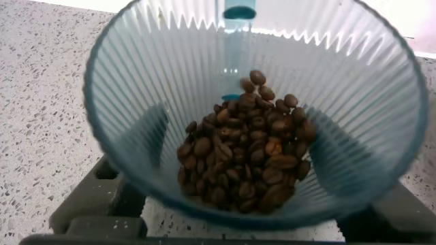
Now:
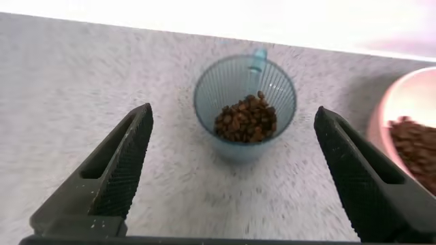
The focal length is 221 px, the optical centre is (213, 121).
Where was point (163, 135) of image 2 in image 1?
[78, 175]
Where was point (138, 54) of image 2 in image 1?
[71, 41]
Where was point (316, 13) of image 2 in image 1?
out of view
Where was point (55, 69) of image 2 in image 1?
out of view
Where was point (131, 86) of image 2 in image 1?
[44, 86]
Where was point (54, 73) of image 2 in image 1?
out of view
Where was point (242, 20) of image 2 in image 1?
out of view
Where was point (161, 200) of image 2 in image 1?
out of view
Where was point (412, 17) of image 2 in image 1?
out of view
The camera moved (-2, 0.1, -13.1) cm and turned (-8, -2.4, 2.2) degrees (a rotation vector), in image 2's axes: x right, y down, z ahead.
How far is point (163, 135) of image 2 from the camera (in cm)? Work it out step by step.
Same point in image 1: (78, 175)
Lens distortion: small
Corrected for the turn = (78, 175) rotated by (8, 2.4, -2.2) degrees = (95, 147)
Parallax in x = 95 − 163 = -68 px
Pixels from centre = 95 − 213 = -118 px
Depth = (focal length × move right − pixels from centre × move ahead) ÷ parallax = (221 × (-2) − (-118) × (-13.1)) ÷ (-68) = (-442 − 1545.8) ÷ (-68) = -1987.8 ÷ (-68) = 29.2 cm
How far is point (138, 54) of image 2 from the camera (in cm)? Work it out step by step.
Same point in image 1: (71, 41)
Lens distortion: small
Corrected for the turn = (71, 41) rotated by (8, 2.4, -2.2) degrees = (72, 12)
Parallax in x = 72 − 138 = -66 px
Pixels from centre = 72 − 213 = -141 px
Depth = (focal length × move right − pixels from centre × move ahead) ÷ parallax = (221 × (-2) − (-141) × (-13.1)) ÷ (-66) = (-442 − 1847.1) ÷ (-66) = -2289.1 ÷ (-66) = 34.7 cm
